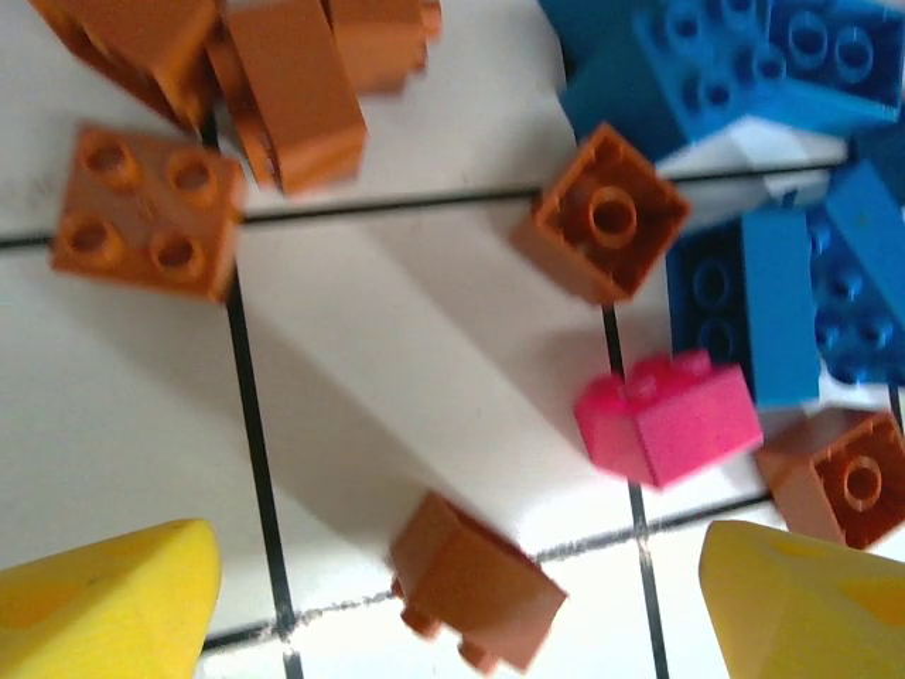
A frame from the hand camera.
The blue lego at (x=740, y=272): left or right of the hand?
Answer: right
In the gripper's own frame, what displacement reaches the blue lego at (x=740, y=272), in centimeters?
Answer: 7.2cm to the right, 2.5cm up, 6.7cm forward
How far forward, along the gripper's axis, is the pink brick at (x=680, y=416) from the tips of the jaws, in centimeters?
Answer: around 4.0cm
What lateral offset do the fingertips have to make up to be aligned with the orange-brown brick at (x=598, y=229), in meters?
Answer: 0.035m to the right
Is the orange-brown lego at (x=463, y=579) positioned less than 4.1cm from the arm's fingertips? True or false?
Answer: true
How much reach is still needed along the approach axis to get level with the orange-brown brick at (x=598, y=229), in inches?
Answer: around 2.6in
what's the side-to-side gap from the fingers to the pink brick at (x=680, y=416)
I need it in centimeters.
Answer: 5.2cm to the right
